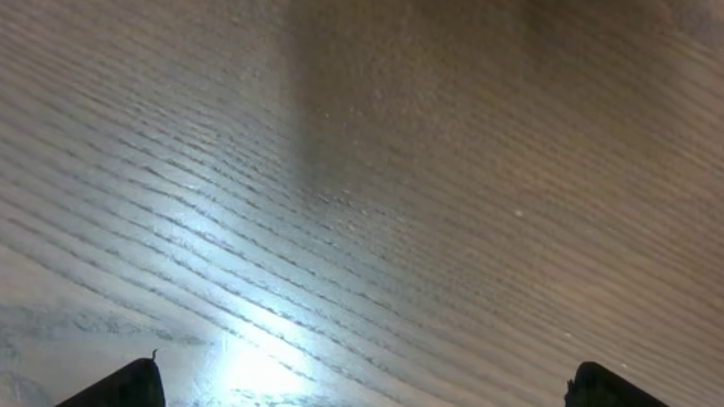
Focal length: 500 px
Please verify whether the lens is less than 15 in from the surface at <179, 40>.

Yes

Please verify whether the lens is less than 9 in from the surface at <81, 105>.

Yes

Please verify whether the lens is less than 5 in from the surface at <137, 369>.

Yes

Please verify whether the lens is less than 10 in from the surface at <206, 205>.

Yes

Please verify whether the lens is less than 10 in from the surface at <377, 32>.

Yes

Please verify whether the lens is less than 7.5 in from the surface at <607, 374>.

Yes

